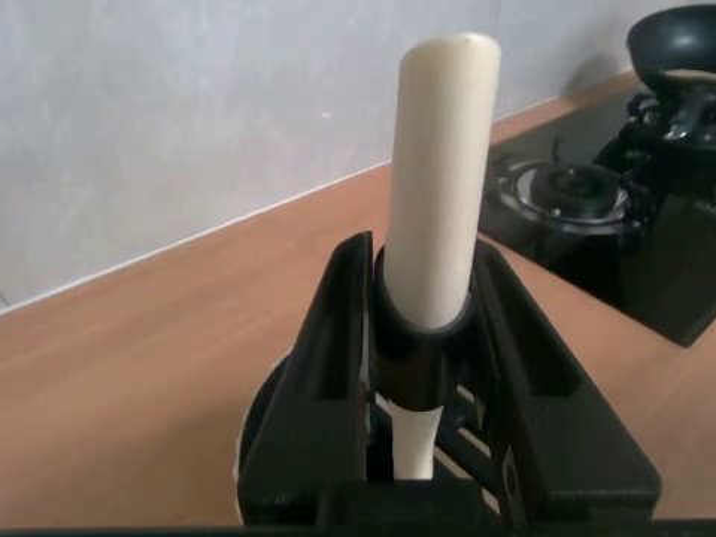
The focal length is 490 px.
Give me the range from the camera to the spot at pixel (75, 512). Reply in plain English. Looking through the camera, the spot at pixel (75, 512) is about 34.2cm away.
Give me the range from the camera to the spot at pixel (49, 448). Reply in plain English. Looking through the camera, the spot at pixel (49, 448) is about 38.3cm away.
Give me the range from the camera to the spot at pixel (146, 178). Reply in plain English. Looking through the camera, the spot at pixel (146, 178) is about 55.8cm away.
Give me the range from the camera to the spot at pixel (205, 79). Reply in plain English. Looking through the camera, the spot at pixel (205, 79) is about 54.3cm away.
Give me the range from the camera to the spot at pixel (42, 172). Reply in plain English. Looking through the camera, the spot at pixel (42, 172) is about 49.3cm away.
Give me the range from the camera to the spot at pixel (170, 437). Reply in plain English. Looking through the camera, the spot at pixel (170, 437) is about 38.8cm away.
